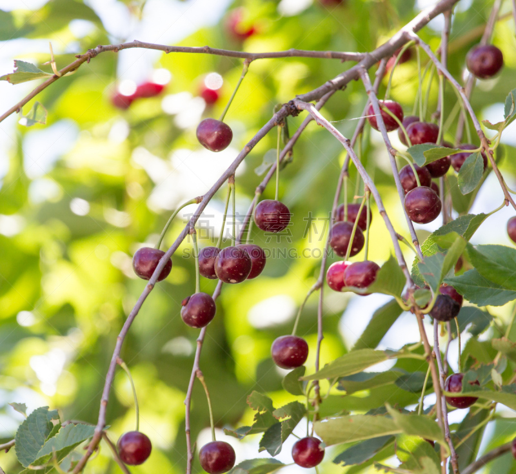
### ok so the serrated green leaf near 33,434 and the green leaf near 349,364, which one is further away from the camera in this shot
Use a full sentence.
Given the serrated green leaf near 33,434 and the green leaf near 349,364, the farther one from the lens is the serrated green leaf.

